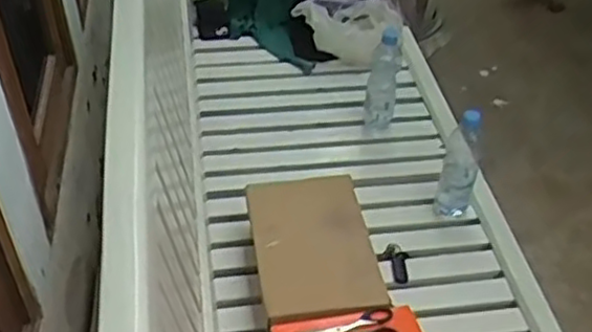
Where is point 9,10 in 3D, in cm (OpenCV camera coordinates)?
(-76.0, -41.2, 198.3)

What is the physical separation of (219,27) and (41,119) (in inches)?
35.54

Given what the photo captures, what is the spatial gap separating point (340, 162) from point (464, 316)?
0.591 metres

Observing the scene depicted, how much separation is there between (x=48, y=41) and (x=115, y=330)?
3.089 feet

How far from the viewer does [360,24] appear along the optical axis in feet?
6.826

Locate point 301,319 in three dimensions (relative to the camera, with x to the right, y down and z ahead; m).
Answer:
(0.008, 0.241, 1.148)

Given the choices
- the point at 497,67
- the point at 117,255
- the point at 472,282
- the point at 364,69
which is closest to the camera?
the point at 117,255

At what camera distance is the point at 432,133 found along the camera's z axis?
1.729 meters

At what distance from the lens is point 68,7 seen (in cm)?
159.5

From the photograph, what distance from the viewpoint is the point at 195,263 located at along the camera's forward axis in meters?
1.162

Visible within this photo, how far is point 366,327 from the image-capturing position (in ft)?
3.714

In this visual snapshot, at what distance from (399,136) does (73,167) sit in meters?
0.776

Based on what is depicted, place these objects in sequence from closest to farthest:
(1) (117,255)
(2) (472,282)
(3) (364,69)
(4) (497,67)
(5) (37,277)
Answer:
(1) (117,255) → (5) (37,277) → (2) (472,282) → (3) (364,69) → (4) (497,67)

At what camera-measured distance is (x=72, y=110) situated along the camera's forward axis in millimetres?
1512

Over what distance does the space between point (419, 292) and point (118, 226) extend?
2.432 feet

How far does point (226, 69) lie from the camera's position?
205.8 centimetres

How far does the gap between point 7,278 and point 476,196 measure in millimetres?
926

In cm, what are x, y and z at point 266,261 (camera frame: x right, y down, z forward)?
(-4.9, 15.9, 122.7)

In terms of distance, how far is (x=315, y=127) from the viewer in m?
1.871

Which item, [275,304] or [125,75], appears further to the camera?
[275,304]

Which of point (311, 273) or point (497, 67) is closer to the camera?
point (311, 273)

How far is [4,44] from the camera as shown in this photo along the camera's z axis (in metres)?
1.031

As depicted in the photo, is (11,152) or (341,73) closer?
(11,152)
